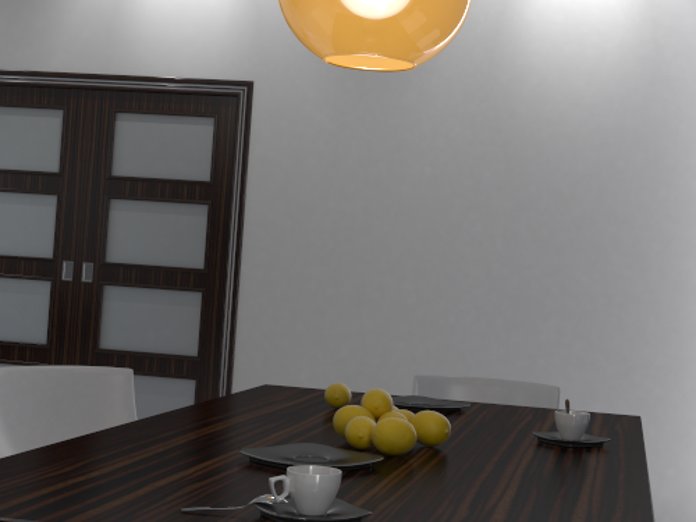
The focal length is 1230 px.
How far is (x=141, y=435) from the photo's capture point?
8.42 ft

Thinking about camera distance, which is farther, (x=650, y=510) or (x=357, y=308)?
(x=357, y=308)

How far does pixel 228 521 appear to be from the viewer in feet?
5.83

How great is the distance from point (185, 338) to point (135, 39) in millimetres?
1567

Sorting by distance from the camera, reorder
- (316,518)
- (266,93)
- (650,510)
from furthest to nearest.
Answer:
1. (266,93)
2. (650,510)
3. (316,518)

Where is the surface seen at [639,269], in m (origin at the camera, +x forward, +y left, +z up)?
(5.89, -1.41, -0.04)

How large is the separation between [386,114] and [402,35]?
4.07 metres

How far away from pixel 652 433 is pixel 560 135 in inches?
59.5

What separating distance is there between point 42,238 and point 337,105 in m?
1.72

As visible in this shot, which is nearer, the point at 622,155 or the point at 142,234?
the point at 622,155

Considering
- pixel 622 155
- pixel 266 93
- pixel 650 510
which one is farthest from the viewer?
pixel 266 93

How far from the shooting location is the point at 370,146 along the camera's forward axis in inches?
244

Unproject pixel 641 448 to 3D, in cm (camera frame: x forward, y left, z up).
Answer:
(281, -68, -43)

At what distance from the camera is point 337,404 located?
3202 mm

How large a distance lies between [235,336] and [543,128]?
1.87 metres

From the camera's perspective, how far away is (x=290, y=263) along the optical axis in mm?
6270

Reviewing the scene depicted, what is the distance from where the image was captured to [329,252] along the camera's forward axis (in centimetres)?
623

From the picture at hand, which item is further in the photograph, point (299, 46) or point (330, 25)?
point (299, 46)

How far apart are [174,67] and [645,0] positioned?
7.87 feet

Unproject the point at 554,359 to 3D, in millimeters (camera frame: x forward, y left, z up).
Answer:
(5970, -1009, -483)

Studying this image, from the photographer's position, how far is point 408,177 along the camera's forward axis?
615cm

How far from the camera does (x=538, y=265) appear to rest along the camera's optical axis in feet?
19.7

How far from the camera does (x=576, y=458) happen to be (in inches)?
102
